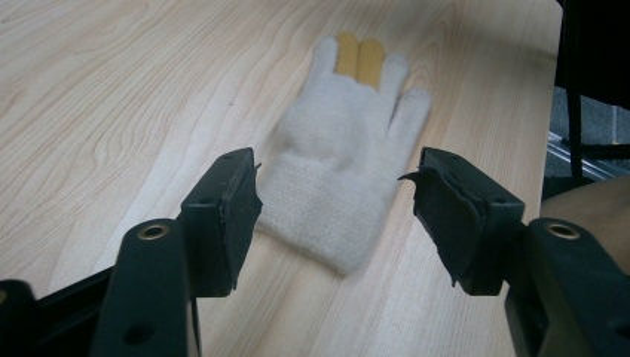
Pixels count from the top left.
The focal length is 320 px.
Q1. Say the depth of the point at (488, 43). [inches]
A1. roughly 12.6 in

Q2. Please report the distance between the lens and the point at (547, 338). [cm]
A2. roughly 5.8 cm

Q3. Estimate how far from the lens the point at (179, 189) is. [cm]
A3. roughly 19.5 cm

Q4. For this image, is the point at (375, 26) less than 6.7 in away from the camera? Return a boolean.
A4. false

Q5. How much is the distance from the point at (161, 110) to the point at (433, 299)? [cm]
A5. roughly 21.3 cm

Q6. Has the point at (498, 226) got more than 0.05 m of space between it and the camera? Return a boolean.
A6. true

